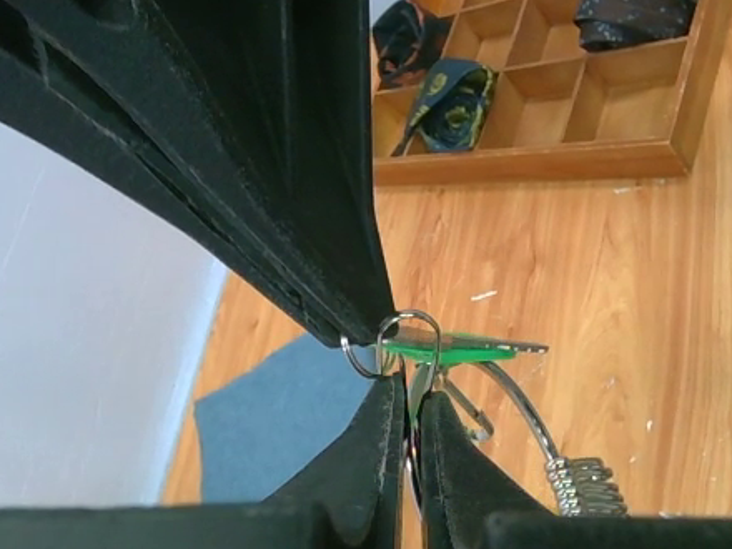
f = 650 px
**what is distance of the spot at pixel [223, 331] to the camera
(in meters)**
0.821

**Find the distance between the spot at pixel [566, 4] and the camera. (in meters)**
0.597

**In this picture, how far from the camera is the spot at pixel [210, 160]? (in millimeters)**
113

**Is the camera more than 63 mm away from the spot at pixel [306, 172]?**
yes

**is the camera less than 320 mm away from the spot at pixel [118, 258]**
no

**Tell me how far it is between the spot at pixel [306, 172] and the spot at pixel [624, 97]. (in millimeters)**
487

